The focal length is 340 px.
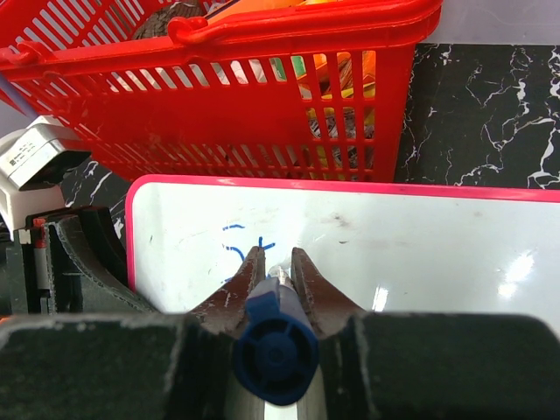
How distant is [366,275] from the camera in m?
0.19

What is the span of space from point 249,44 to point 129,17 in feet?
1.36

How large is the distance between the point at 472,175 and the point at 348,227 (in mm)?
253

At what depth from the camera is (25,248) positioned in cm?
21.0

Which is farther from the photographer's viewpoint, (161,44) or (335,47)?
(161,44)

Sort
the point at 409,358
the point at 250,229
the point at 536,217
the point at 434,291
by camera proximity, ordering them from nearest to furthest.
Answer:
1. the point at 409,358
2. the point at 536,217
3. the point at 434,291
4. the point at 250,229

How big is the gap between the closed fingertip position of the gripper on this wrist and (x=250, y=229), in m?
0.07

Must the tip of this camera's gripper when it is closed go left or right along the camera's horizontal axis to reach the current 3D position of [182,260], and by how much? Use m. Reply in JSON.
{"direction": "left", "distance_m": 0.068}

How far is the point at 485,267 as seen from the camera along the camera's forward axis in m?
0.17

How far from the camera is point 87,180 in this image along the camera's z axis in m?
0.55

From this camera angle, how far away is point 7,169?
0.679ft

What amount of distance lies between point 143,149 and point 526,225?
37.0 cm

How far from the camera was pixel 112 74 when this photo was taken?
280 mm

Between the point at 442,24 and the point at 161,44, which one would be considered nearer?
the point at 161,44

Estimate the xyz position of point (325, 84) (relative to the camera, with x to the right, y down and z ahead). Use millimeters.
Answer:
(31, -94, 248)

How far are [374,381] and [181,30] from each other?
22.9cm

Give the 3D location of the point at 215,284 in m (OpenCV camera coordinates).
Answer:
(-0.045, 0.048, 0.230)

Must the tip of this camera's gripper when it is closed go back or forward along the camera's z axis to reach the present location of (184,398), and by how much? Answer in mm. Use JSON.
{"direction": "back", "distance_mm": 111}

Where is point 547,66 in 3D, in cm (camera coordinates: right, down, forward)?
(32.3, -18.0, 41.5)

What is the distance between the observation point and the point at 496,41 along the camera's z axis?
0.45 meters

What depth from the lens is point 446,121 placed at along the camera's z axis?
41.7 cm

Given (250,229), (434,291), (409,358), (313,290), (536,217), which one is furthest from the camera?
(250,229)

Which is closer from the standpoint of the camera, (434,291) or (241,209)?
(434,291)

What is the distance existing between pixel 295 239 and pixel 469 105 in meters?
0.34

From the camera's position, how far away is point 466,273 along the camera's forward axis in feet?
0.56

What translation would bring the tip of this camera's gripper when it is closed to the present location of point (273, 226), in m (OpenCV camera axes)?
(-0.004, -0.012, 0.060)

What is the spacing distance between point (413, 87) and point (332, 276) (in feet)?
1.19
